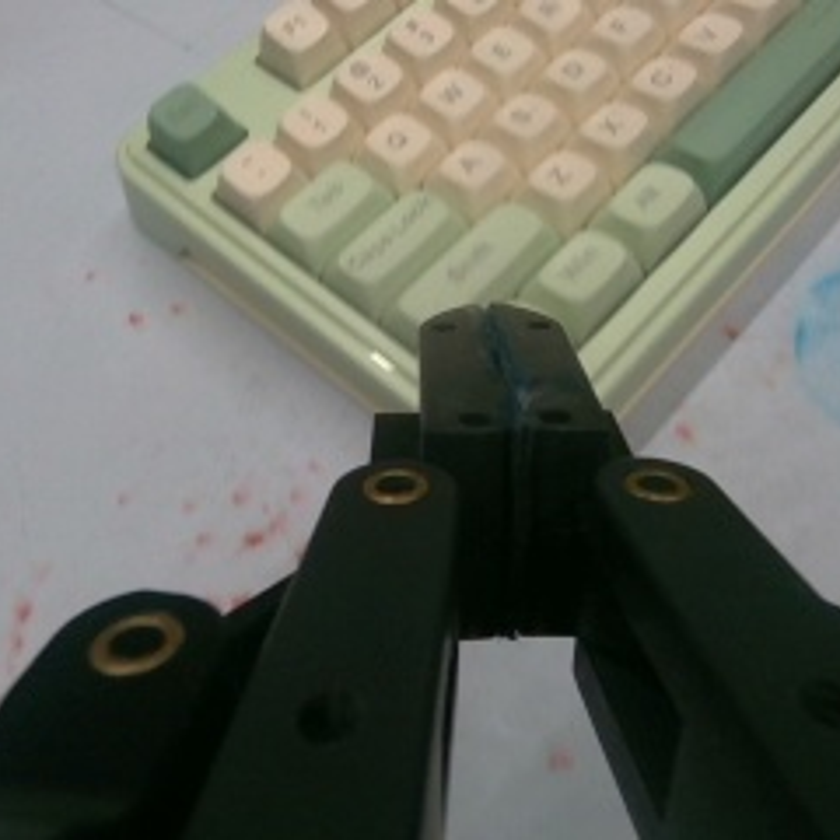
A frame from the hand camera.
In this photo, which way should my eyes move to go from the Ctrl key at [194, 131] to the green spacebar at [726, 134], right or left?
right
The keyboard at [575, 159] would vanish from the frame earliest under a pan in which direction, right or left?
left
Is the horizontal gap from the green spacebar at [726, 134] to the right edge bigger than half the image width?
no
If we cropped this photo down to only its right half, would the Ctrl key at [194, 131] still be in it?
no
